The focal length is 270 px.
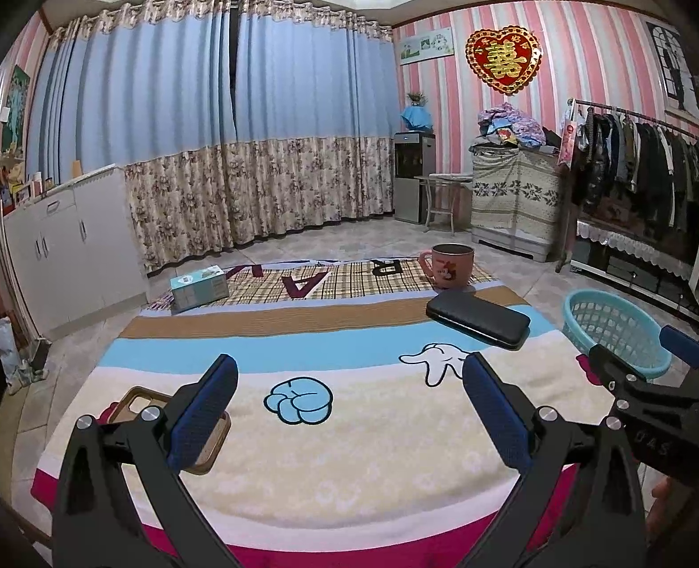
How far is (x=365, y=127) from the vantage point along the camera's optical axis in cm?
268.8

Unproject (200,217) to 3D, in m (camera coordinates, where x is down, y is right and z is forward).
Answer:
(-0.570, -1.274, 2.066)

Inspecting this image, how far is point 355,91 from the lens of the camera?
2.45m

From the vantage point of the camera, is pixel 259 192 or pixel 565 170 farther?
pixel 259 192

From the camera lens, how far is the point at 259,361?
1.057ft

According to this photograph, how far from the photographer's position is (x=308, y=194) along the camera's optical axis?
265.5 cm

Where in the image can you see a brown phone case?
(139,403)

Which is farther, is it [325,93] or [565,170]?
[325,93]

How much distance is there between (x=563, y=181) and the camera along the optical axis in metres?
1.55

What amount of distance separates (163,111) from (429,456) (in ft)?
8.41

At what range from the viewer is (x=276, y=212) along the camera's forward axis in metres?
2.52

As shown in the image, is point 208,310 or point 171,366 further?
point 208,310

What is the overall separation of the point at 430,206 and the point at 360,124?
118.3 centimetres

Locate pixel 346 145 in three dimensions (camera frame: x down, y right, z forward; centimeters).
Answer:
(-146.9, -3.2, 267.2)

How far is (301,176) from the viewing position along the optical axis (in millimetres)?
2536

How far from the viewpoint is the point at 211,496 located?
15.3 cm

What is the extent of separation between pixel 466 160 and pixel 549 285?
1682mm

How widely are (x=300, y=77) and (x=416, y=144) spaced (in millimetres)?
1411
